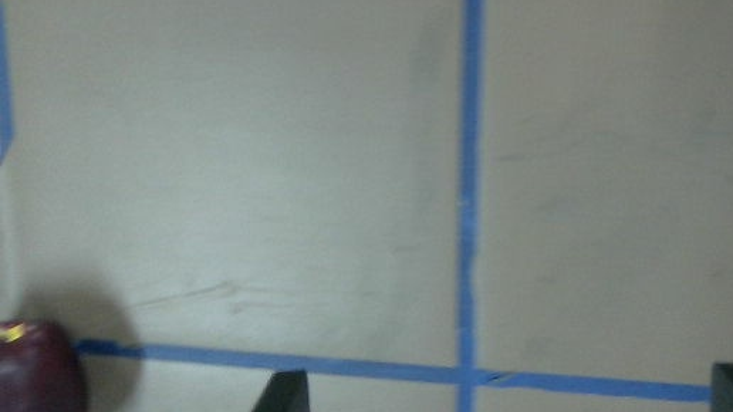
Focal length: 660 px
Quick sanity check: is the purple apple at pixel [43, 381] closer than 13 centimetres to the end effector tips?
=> No
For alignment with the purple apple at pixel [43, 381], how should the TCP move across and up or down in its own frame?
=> Left: 22.5 centimetres; down: 8.0 centimetres
